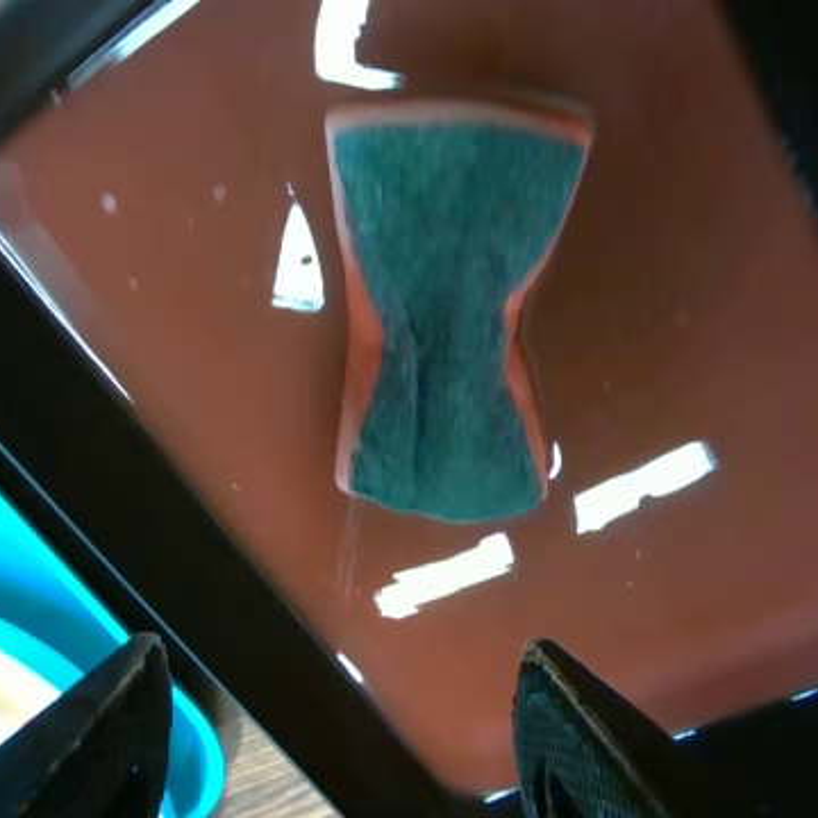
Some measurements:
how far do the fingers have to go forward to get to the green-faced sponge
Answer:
To be level with the green-faced sponge, the gripper must still advance 3.0 inches.
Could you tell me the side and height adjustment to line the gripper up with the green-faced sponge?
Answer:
Pointing the fingers straight at the green-faced sponge calls for a shift of 0.9 inches to the right and 0.7 inches up.
